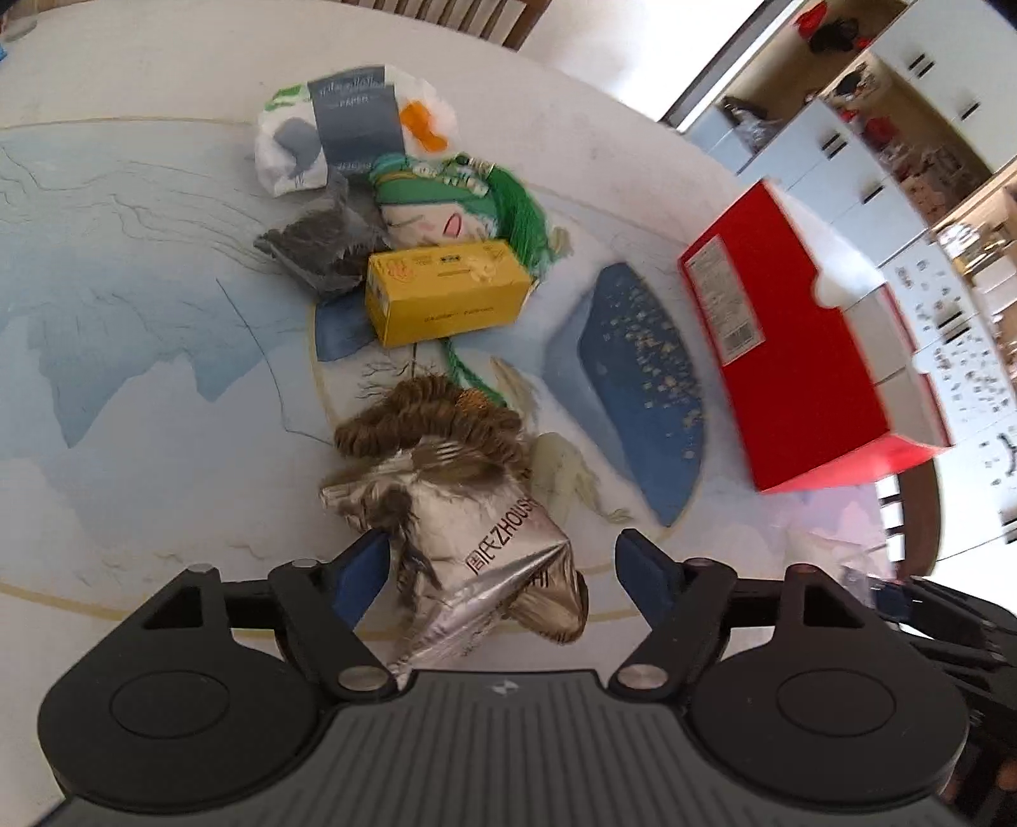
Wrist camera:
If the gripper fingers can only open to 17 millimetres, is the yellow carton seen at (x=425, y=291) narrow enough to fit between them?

no

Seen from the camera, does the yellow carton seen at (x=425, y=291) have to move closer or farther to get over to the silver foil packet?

closer

